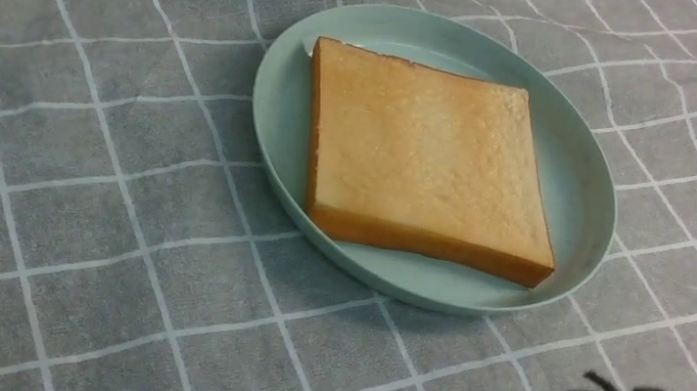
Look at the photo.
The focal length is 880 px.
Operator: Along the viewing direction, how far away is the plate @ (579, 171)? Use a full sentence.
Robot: Relative to the camera, the plate @ (579, 171) sits at a depth of 0.452 meters.
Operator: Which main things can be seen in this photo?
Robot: Bread slice, pale green plate, grey cloth
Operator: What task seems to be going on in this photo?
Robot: Picking up or placing food
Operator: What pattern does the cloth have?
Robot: It has a grid of thin white lines on a grey background.
